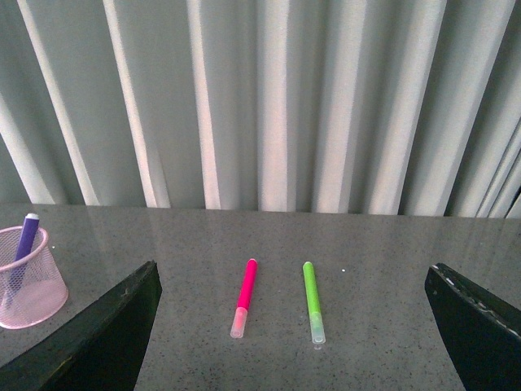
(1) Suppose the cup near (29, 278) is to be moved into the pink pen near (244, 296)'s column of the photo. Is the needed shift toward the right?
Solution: Yes
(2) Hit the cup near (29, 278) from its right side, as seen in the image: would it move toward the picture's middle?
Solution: No
